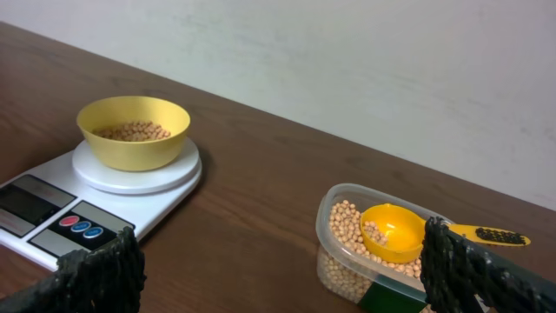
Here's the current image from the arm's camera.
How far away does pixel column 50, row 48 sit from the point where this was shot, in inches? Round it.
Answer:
27 inches.
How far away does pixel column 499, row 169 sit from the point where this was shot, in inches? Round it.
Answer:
22 inches.
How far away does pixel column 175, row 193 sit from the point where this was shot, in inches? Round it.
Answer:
13 inches.
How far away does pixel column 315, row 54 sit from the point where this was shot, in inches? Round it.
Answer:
22 inches.
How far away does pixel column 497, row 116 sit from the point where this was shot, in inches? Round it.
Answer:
20 inches.
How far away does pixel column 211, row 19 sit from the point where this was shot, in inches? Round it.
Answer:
23 inches.
